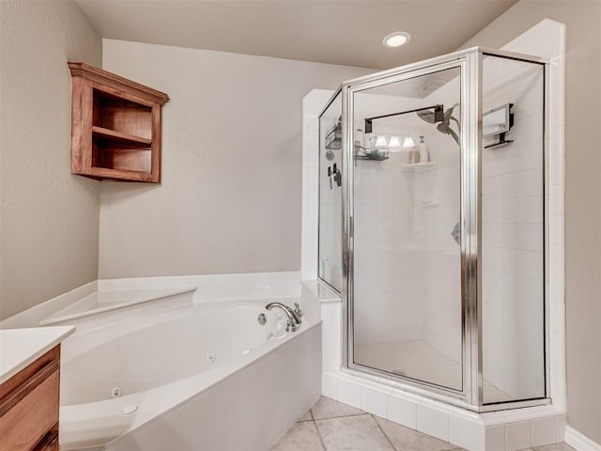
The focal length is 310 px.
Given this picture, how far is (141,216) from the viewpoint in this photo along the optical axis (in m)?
2.24

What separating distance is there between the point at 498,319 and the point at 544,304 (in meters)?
0.24

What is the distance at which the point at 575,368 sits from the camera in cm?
148

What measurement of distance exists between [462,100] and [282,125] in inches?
52.1

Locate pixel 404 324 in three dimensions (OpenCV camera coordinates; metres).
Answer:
(0.73, 0.70, 2.19)

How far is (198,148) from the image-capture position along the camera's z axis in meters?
2.32

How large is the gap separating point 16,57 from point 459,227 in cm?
226

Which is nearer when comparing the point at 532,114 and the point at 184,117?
the point at 532,114

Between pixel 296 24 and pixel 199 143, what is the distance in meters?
1.05

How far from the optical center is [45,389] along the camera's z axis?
0.72 metres

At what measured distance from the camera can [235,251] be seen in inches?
94.9

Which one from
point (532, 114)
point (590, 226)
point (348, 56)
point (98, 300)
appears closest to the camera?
point (590, 226)

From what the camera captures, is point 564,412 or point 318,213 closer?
point 564,412

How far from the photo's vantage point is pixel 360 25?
6.68 ft

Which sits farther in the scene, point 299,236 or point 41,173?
point 299,236

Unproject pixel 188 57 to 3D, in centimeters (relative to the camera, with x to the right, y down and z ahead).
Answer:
(-83, -124, 230)

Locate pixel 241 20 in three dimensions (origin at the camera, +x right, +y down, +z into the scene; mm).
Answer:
(-374, -1306, 1980)

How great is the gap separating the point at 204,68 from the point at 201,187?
0.89m

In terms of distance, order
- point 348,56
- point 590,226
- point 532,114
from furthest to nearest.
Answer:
point 348,56 > point 532,114 > point 590,226

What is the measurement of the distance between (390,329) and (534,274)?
913 mm

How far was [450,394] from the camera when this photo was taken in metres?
1.57

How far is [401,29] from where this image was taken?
2.08 m

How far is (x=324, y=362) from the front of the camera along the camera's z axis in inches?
74.1
